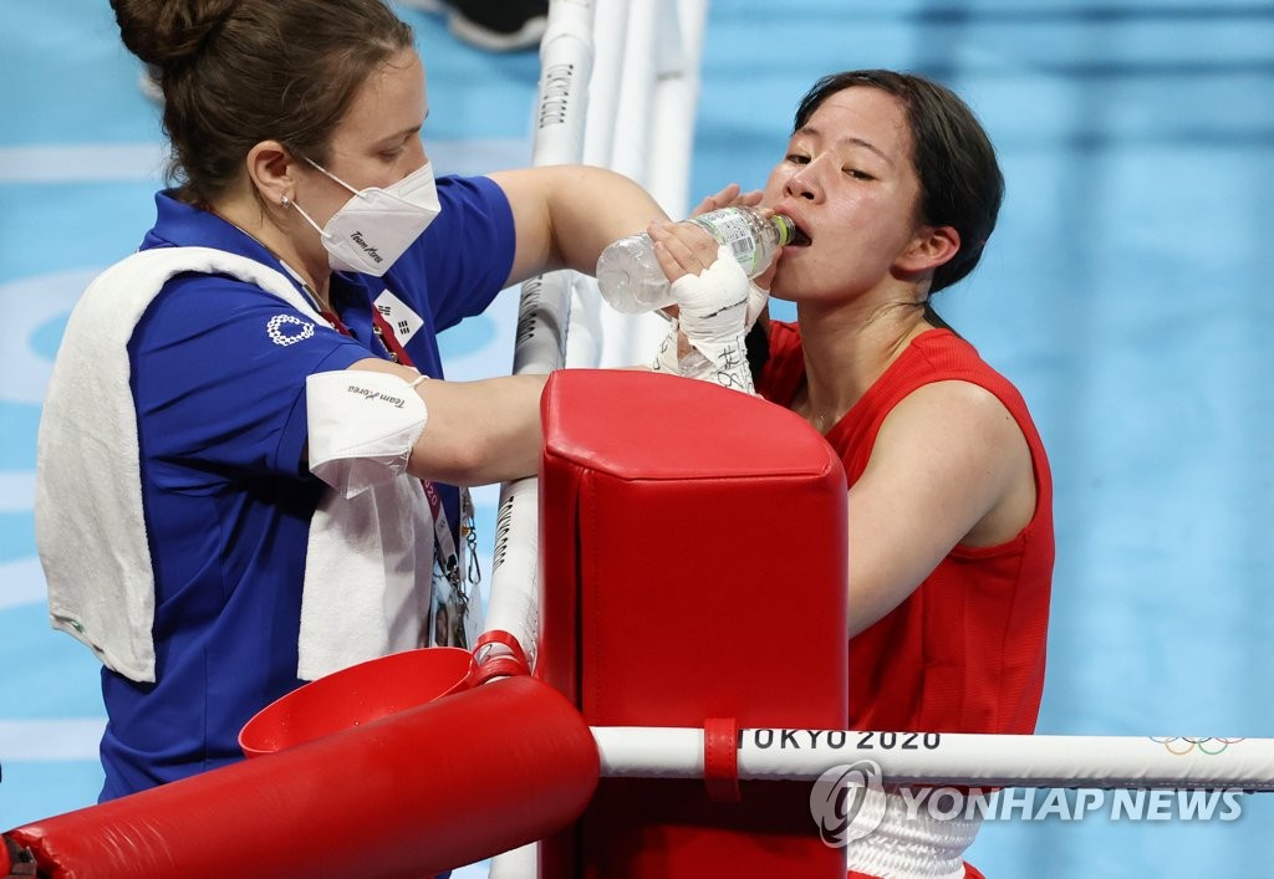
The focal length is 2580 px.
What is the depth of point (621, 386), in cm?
189.1
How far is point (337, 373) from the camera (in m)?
2.311
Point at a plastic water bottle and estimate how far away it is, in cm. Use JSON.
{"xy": [646, 275], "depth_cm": 272.9}
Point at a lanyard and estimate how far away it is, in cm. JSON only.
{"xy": [437, 510], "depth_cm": 256.4}
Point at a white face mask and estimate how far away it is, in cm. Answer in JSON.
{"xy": [377, 221], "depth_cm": 252.3}
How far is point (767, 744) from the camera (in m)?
1.805
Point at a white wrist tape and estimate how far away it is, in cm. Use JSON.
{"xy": [718, 321], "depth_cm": 245.8}
